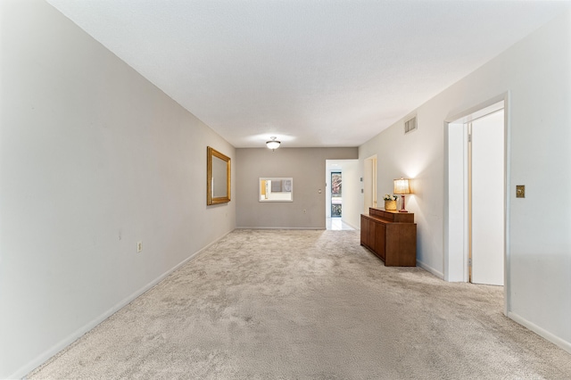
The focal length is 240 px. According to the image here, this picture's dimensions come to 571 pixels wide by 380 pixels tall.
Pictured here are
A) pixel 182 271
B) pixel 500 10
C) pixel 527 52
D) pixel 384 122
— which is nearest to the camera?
pixel 500 10

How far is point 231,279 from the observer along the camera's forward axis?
10.6 feet

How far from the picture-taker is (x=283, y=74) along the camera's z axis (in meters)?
2.76

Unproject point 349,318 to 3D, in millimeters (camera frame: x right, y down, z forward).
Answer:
(605, 1215, 2270)

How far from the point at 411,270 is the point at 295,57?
11.1 feet

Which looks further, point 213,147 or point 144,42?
point 213,147

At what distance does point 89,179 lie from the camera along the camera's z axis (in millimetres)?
2072

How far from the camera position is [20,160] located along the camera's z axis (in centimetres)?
154

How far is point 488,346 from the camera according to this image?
1837mm

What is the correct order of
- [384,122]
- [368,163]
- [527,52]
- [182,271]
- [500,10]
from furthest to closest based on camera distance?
[368,163] → [384,122] → [182,271] → [527,52] → [500,10]

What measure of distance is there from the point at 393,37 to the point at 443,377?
2.59 meters

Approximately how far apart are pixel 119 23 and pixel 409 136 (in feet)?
13.8

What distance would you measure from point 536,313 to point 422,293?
968mm

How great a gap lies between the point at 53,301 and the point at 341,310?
238cm

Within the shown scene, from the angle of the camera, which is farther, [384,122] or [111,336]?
[384,122]

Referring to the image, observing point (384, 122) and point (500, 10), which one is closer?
point (500, 10)

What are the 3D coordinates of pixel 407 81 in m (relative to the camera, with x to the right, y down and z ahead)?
(1.50, -1.34, 2.95)

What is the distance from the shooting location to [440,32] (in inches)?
79.7

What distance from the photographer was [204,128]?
15.9 ft

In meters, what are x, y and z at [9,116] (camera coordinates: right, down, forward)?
(-1.72, -0.46, 1.49)

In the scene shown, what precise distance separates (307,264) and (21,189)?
3.40 m

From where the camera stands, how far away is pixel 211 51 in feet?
7.55

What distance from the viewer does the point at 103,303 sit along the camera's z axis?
221 cm
